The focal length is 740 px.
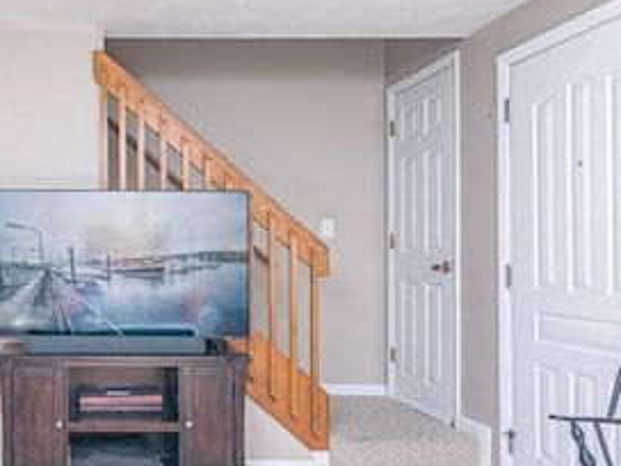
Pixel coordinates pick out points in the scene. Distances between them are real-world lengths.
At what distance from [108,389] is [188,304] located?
1.78 ft

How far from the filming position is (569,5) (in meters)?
3.35

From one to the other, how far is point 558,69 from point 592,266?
2.76 feet

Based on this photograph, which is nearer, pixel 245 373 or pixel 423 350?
pixel 245 373

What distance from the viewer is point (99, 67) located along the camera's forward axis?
3.55 m

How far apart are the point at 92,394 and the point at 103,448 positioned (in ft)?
0.88

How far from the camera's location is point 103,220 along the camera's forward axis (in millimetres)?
3228

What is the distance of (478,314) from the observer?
4011mm

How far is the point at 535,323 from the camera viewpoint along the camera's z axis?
11.7 ft

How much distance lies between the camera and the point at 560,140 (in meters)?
3.38

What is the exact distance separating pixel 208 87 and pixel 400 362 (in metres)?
2.13

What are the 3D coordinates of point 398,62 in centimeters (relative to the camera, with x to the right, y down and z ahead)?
(51, -107, 490)

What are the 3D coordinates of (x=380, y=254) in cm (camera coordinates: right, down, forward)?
(42, 15, 507)

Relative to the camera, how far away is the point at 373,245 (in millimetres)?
5065

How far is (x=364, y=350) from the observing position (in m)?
5.04

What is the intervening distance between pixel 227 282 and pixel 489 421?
1.52 meters

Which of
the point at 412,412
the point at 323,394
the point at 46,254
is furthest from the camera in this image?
the point at 412,412

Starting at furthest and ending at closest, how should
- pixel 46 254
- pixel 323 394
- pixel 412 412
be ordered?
pixel 412 412 → pixel 323 394 → pixel 46 254

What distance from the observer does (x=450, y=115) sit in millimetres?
4297

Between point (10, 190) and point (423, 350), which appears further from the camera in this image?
point (423, 350)

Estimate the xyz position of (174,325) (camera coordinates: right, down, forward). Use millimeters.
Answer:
(-623, 425, 3328)

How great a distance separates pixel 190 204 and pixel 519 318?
62.7 inches

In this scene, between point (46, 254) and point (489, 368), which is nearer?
point (46, 254)
